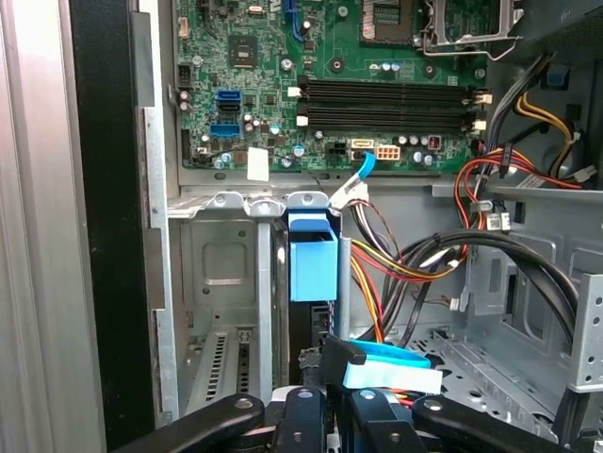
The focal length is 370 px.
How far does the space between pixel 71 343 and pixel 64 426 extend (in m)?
0.076

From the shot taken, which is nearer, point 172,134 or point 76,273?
point 172,134

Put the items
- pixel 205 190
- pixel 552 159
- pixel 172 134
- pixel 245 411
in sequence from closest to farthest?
pixel 245 411, pixel 172 134, pixel 205 190, pixel 552 159

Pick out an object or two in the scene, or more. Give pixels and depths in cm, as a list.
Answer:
- disk (313, 269): 16.4 cm

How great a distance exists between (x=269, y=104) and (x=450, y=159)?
15.7 cm

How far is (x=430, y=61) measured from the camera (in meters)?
0.298

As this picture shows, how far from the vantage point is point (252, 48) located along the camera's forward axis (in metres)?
0.280

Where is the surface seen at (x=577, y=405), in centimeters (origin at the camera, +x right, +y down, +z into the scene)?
(15.3, 9.6, 20.5)

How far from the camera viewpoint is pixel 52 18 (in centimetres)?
27.5

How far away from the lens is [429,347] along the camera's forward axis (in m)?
0.324

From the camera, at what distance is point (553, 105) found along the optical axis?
12.87 inches

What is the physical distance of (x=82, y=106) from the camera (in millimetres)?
127

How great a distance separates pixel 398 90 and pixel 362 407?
10.11 inches

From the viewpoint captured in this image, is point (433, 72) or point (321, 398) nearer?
point (321, 398)

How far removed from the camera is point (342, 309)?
176mm

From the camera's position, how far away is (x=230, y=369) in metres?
0.253

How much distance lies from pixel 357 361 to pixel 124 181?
0.101 meters

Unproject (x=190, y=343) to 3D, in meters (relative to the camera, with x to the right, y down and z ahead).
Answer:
(-0.093, 0.094, 0.314)
